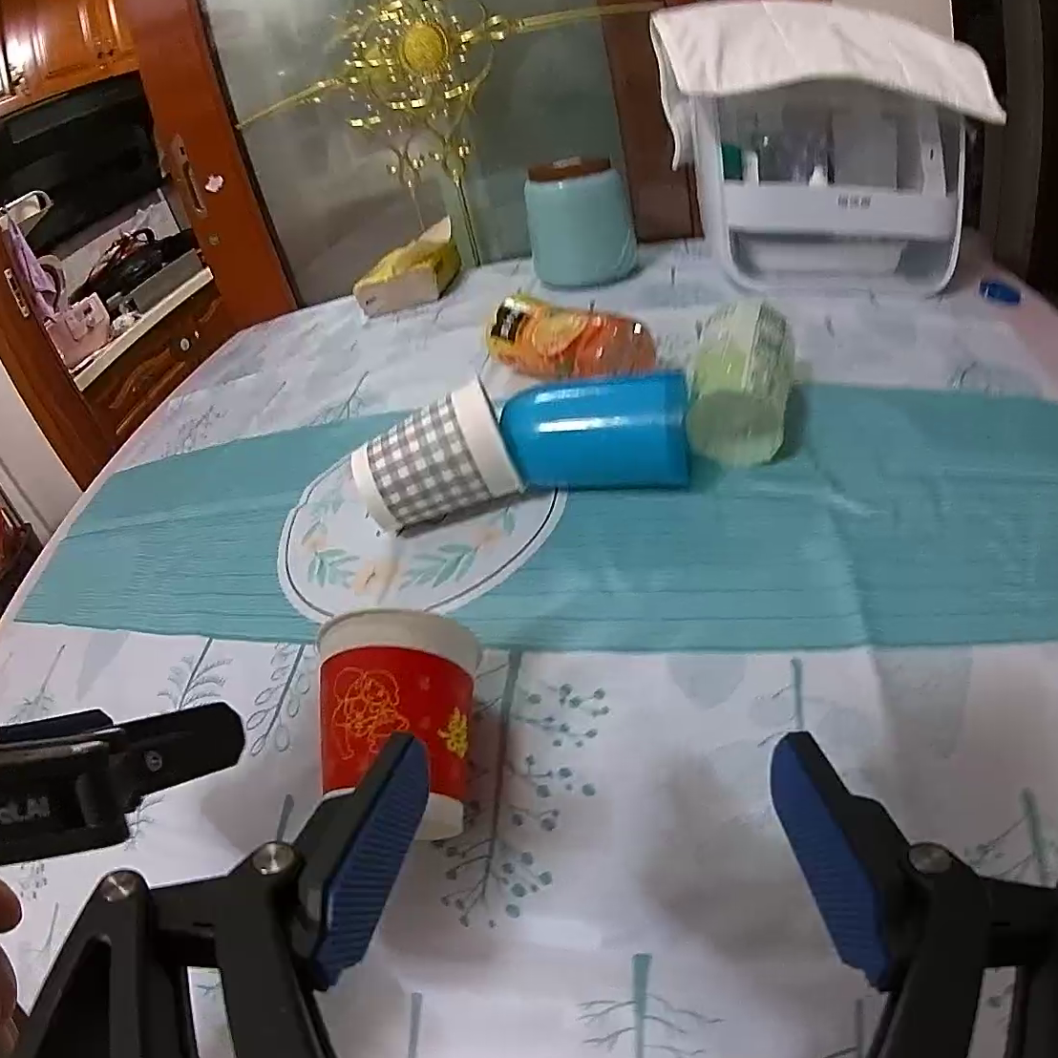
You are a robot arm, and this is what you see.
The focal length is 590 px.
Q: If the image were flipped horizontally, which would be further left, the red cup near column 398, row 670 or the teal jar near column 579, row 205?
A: the teal jar
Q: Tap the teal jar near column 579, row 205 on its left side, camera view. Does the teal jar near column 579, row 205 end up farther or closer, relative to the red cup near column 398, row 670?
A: farther
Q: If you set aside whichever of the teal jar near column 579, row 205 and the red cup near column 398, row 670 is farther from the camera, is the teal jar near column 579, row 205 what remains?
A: no
